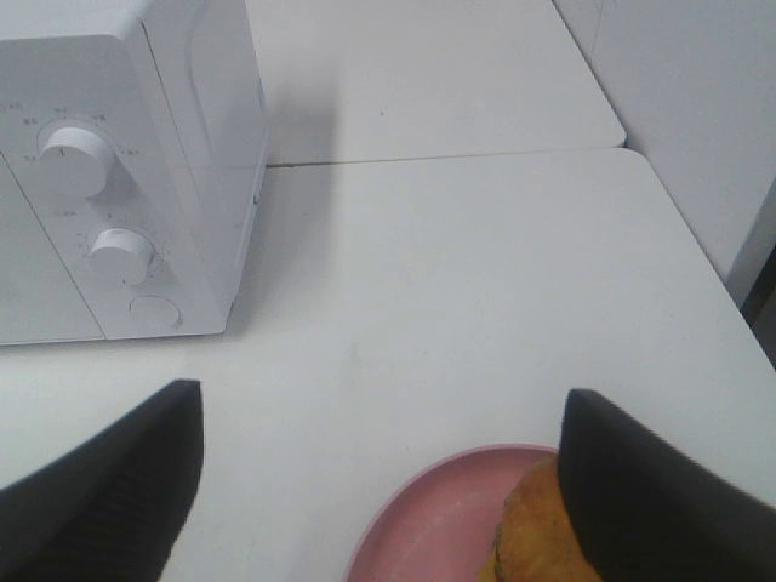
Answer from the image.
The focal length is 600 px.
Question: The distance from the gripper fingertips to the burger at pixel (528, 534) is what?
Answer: 0.197 m

